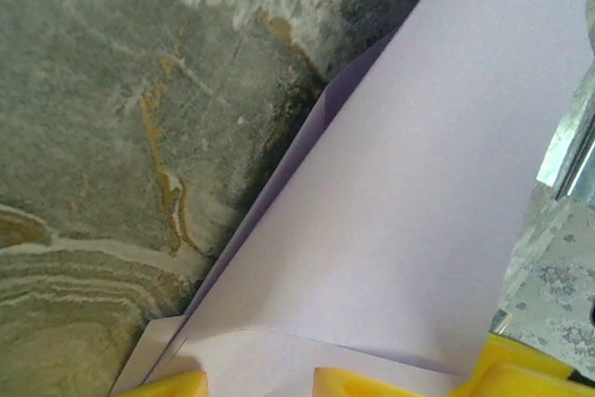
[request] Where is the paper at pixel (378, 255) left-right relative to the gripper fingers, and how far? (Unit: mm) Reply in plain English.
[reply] 28 millimeters to the right to line up with the paper at pixel (378, 255).
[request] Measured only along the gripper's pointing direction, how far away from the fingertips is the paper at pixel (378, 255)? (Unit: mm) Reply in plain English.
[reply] 23 millimeters along the approach axis.
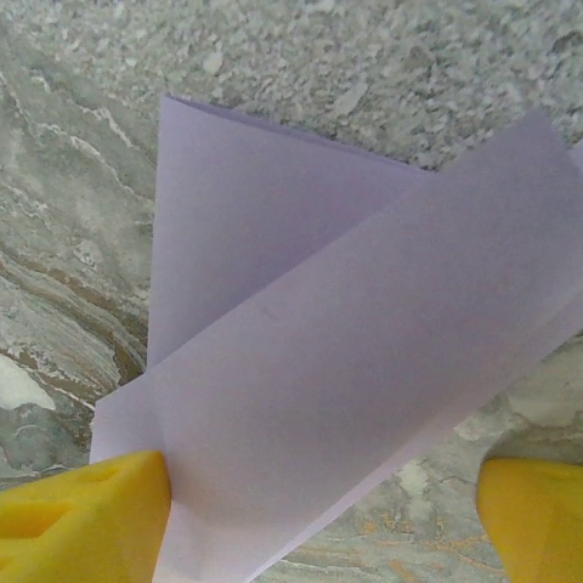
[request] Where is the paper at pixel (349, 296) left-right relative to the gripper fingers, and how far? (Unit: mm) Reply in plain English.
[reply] 2 millimeters to the right to line up with the paper.
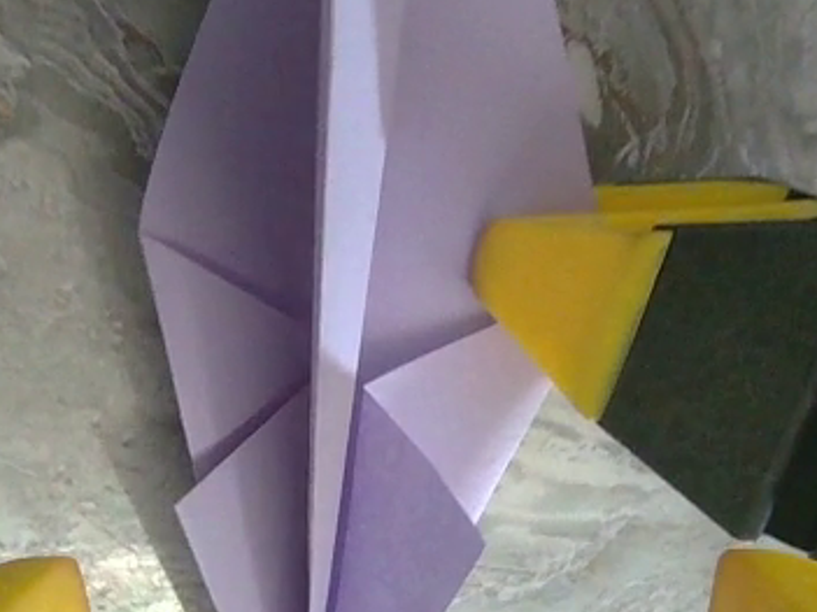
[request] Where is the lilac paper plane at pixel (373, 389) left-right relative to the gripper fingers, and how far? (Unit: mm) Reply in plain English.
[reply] 4 millimeters to the left to line up with the lilac paper plane.
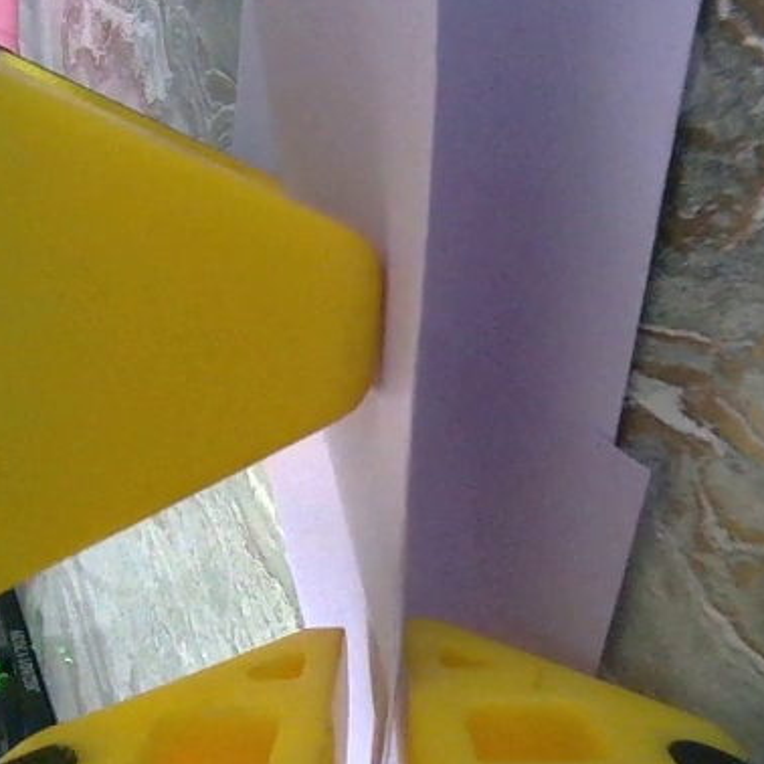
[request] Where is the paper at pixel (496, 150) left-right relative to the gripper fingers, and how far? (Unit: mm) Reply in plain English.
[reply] 12 millimeters to the right to line up with the paper at pixel (496, 150).
